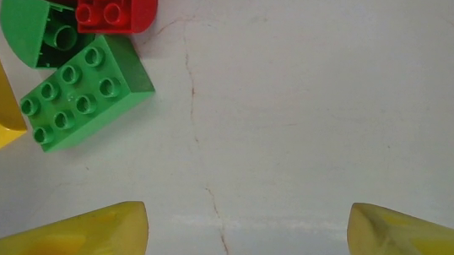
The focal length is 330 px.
Assuming x increases rightward, does the green lego @ (38,26) have a smaller x-coordinate than the image's centre pixel?
yes

Nudging the small green studded plastic brick @ (104,81) so it sits further from the image's vertical centre line means moving it which way, right or left?
left

